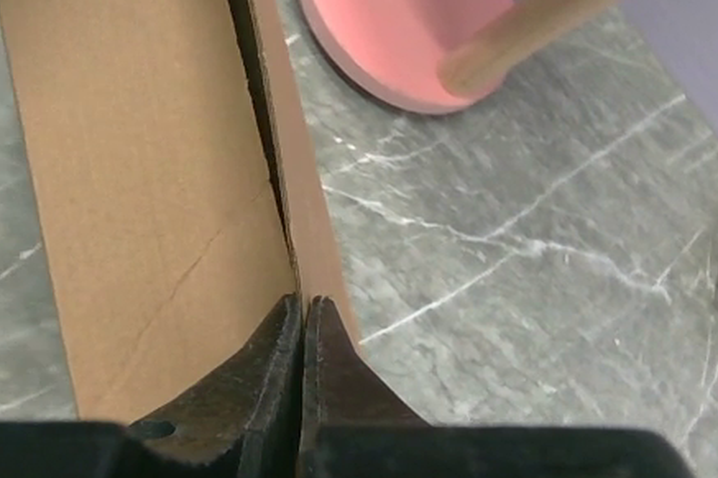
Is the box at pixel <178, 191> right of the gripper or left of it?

left

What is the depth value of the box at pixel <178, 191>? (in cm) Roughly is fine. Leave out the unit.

17

